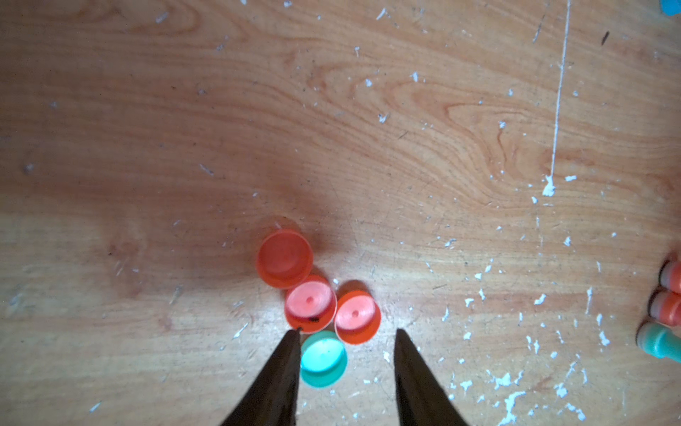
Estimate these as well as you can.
(1) Determine whether point (624,327) or point (186,358) is closer to the camera.
A) point (186,358)
B) point (624,327)
Solution: A)
(2) Give me the range from the camera to point (194,230).
A) 6.9 centimetres
B) 10.9 centimetres
Solution: B)
(3) What's the depth to point (618,223)?
A) 29.4 centimetres
B) 18.8 centimetres
C) 45.8 centimetres
D) 71.4 centimetres
Solution: B)
